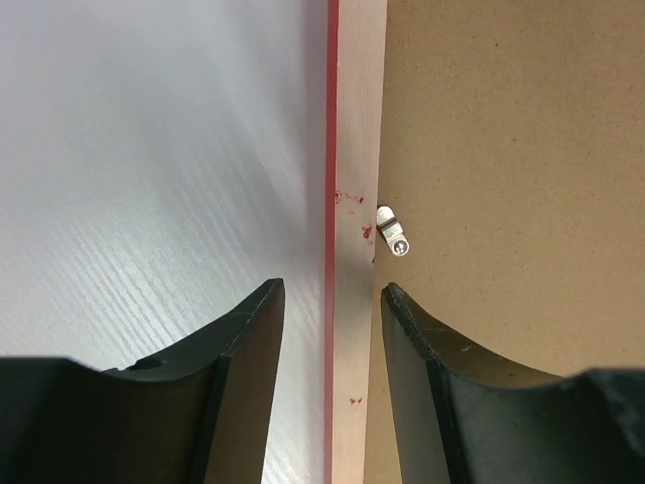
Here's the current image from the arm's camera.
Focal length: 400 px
Q1. From the camera's point of view, is pixel 467,313 more than 9.4 cm away?
A1. Yep.

Q2. Kindly provide the distance between pixel 522,248 and pixel 467,313. Give it in centimeters.
A2. Approx. 3.7 cm.

Q3. distance camera pixel 432,325
Give it in centimeters.
A3. Approx. 10.0 cm.

